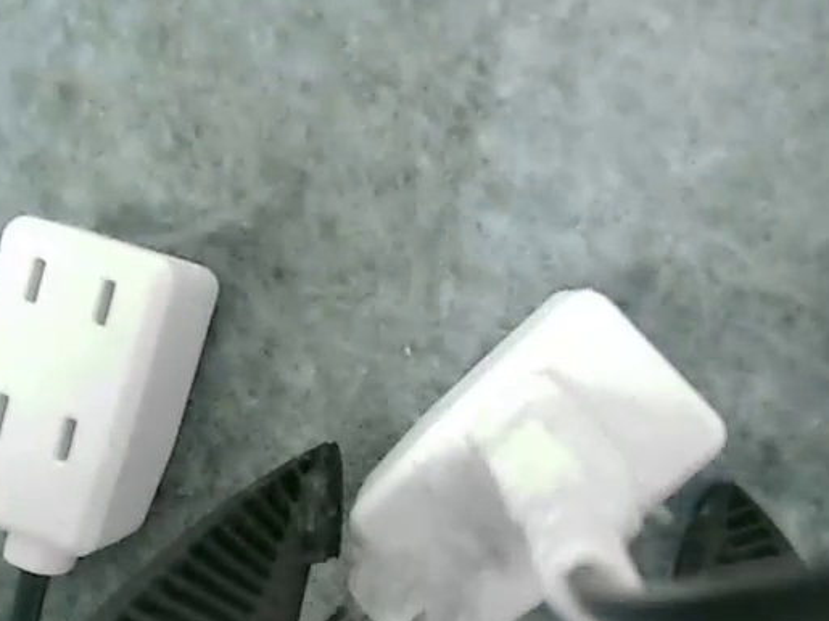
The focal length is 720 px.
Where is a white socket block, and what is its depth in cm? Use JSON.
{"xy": [74, 390], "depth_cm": 11.0}
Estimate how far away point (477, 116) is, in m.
0.112
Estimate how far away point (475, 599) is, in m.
0.112
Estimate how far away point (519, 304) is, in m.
0.115
